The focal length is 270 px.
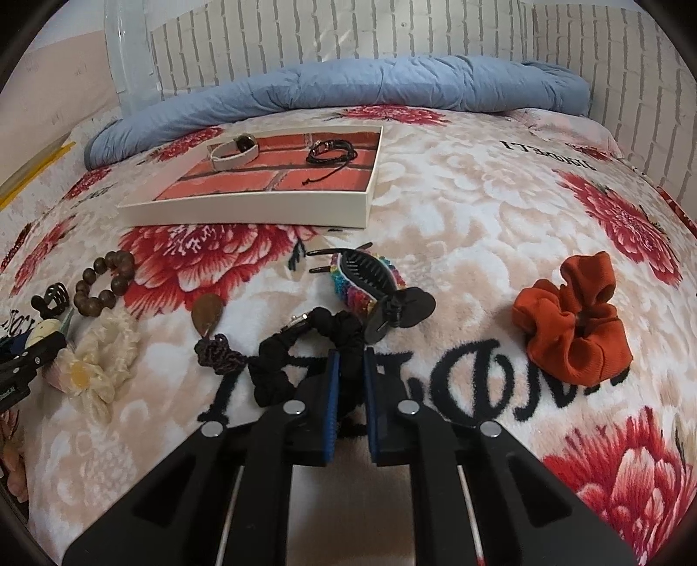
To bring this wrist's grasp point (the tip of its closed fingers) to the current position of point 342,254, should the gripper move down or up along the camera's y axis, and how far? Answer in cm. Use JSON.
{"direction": "up", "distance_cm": 5.7}

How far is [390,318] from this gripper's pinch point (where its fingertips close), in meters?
0.030

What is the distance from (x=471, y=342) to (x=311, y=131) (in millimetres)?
395

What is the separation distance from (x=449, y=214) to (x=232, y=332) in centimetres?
20.4

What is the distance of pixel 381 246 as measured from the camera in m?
0.212

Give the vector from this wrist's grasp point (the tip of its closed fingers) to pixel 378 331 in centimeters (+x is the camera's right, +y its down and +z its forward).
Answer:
(1.4, -1.2, 1.4)

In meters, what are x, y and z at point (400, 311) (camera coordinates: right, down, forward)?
(0.026, 0.013, 0.136)

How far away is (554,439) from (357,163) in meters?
0.353

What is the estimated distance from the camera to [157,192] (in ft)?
1.047

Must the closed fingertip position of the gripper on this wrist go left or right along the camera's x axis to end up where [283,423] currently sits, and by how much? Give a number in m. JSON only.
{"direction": "left", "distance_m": 0.019}

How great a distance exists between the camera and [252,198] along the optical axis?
0.218 meters

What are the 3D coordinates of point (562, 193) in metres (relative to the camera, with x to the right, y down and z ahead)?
(0.300, -0.130, 0.273)

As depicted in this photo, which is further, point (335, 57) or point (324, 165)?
point (335, 57)

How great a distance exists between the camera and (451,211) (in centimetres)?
23.2

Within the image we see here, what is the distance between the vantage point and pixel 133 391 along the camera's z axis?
0.408 ft

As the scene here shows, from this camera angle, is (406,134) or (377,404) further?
(406,134)

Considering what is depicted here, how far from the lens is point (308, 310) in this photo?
0.172 m

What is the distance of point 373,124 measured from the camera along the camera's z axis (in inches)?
16.97

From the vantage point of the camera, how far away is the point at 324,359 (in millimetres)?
145

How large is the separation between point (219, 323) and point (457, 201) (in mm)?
238

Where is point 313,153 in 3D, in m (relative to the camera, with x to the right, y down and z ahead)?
(-0.050, -0.187, 0.345)

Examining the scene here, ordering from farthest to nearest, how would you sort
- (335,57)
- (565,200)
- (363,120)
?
(335,57) > (363,120) > (565,200)

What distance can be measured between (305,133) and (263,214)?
9.50 inches

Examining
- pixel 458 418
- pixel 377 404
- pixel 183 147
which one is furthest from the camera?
pixel 183 147

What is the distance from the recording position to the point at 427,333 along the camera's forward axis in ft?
0.491

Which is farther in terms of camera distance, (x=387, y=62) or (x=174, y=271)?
(x=387, y=62)
